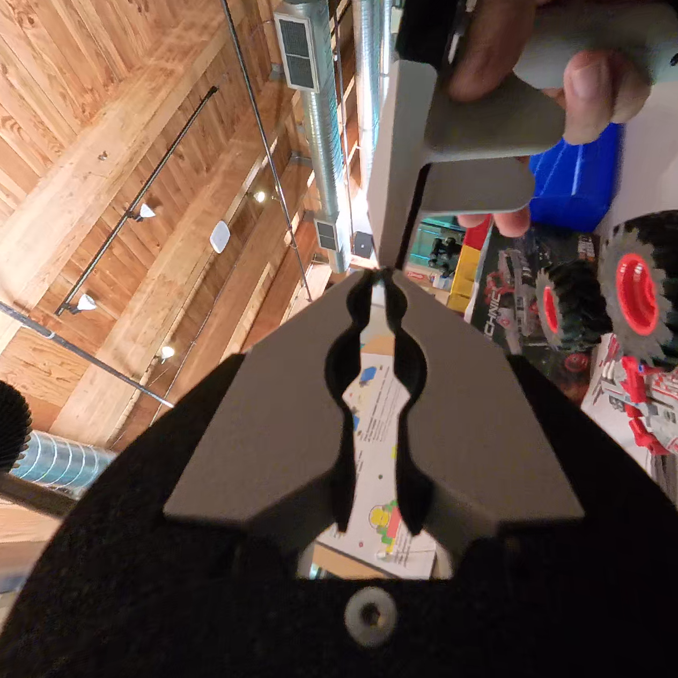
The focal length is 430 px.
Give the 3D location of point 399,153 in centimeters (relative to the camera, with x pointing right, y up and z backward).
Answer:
(2.0, 6.0, -13.4)

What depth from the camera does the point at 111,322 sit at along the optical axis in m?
3.757

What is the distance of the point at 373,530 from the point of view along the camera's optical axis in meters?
0.575

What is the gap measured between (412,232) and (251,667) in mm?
144

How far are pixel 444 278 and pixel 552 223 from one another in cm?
213.8

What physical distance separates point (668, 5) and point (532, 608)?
0.695 feet

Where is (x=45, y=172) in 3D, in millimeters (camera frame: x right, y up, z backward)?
(-1788, 1039, -2796)

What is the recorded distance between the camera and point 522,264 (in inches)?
20.80

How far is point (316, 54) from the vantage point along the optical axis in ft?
12.487

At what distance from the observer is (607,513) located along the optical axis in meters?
0.063

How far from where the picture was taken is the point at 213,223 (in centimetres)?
415.4

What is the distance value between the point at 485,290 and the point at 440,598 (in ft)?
1.642

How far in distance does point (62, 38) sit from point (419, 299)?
3479mm

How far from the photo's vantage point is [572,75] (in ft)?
0.484

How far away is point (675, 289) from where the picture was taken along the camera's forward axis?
0.415 ft

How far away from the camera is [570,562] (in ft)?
0.191

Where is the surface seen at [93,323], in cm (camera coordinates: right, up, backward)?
(-189.1, 14.2, -357.3)
